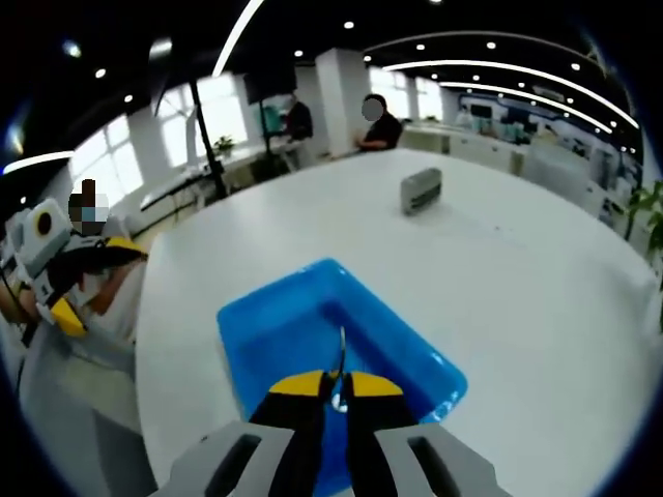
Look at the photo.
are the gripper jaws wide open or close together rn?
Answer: Close together
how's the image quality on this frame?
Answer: It's a bit soft and blurry, with strong fisheye distortion and dark corners.
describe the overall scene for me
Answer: A gripper with yellow-tipped jaws is reaching over a blue tray on a large white table, with a small grey and white object further back. On the left someone is next to another piece of white, black and yellow equipment. Behind the table is an open office-like room with people, windows and a dark ceiling with strip lights.
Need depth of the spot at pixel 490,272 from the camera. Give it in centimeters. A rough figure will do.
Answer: 24
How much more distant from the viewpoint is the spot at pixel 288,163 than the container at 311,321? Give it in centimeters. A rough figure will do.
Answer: 185
